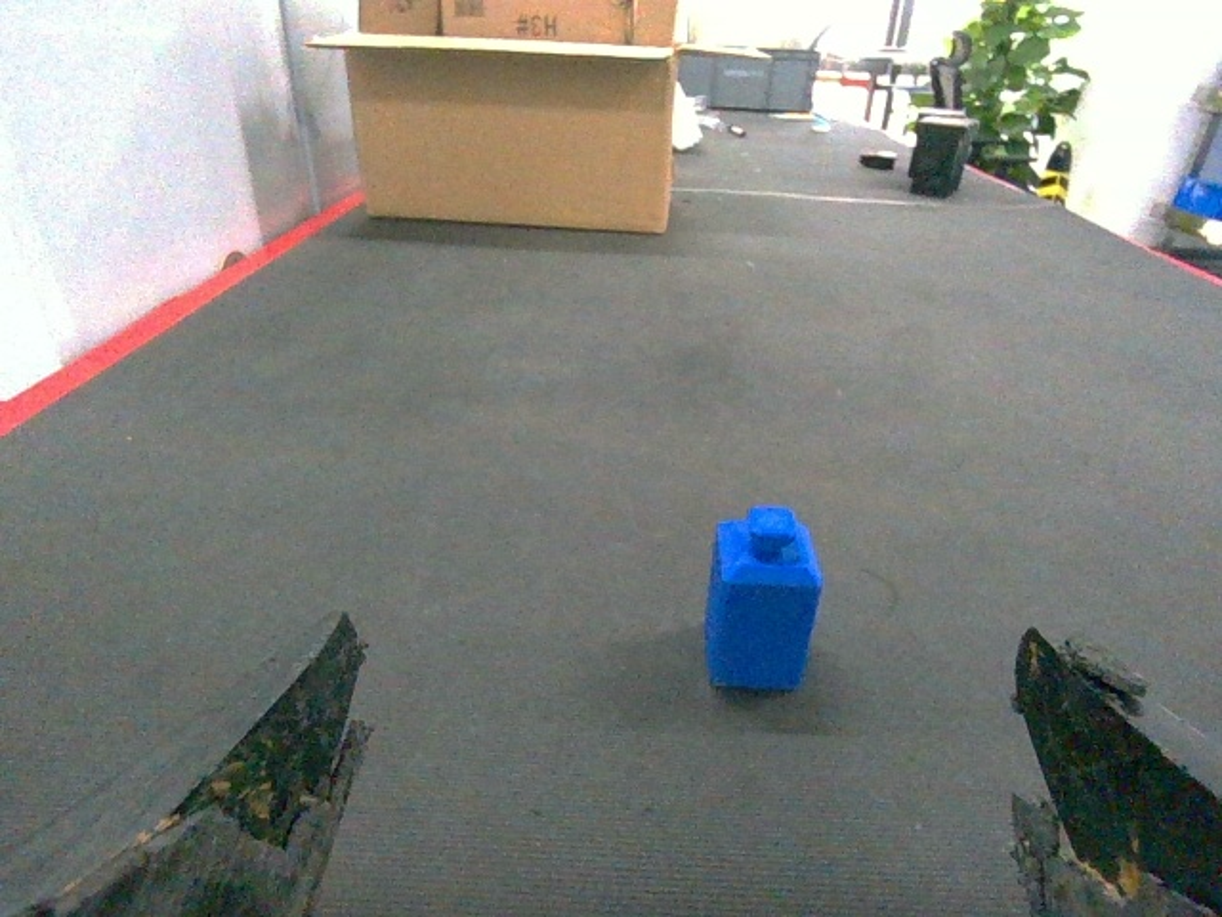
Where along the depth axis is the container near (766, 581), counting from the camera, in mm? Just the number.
347

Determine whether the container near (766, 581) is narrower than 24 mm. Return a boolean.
false

